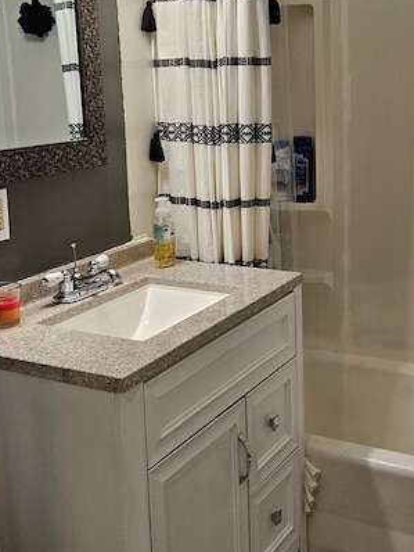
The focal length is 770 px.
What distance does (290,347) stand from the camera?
2047 millimetres

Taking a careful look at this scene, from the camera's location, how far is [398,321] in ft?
9.27

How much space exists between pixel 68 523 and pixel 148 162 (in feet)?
3.64

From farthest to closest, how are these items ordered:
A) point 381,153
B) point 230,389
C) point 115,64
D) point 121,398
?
point 381,153 > point 115,64 > point 230,389 > point 121,398

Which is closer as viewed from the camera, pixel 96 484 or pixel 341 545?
pixel 96 484

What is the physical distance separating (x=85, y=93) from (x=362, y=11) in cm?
114

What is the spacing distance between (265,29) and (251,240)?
0.60 metres

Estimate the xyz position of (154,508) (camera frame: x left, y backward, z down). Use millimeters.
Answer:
(102, -1548, 455)

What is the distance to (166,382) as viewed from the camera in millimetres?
1548

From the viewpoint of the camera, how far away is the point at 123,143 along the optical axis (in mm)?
2202

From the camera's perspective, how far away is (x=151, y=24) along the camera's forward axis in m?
2.21

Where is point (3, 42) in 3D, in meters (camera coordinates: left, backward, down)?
(0.47, -1.78, -0.54)

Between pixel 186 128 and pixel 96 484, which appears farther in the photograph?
pixel 186 128

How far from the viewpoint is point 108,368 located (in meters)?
1.47

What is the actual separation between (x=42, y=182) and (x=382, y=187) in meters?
1.31

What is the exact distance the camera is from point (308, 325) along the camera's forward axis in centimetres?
299

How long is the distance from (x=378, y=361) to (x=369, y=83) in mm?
1024

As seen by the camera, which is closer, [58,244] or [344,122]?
[58,244]

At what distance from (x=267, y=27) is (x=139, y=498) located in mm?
1321

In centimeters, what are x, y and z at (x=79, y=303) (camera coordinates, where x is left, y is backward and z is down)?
(31, -191, 6)

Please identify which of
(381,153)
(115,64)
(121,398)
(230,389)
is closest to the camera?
(121,398)

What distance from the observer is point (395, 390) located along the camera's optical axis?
281cm

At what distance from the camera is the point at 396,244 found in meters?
2.75
